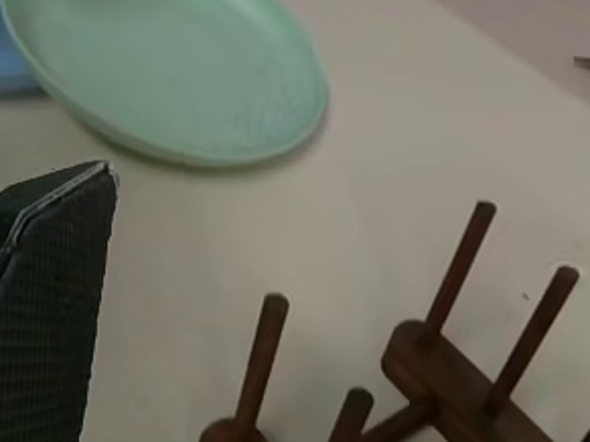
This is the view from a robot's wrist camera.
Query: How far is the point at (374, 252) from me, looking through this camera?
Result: 39.3 centimetres, roughly.
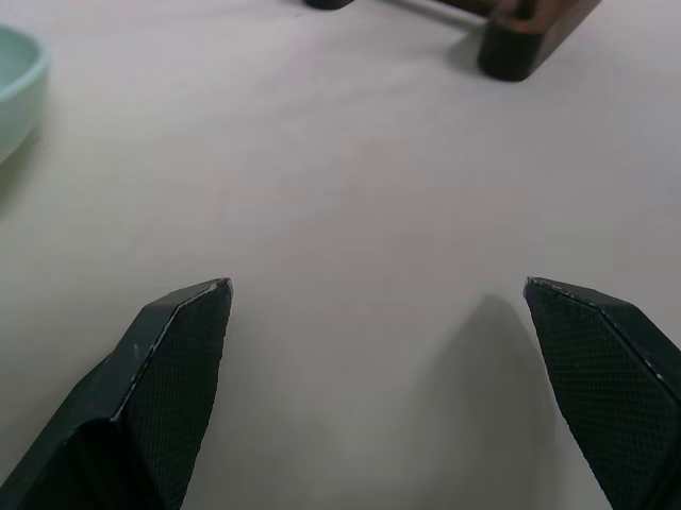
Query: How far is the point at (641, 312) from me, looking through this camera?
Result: 7.2 centimetres, roughly.
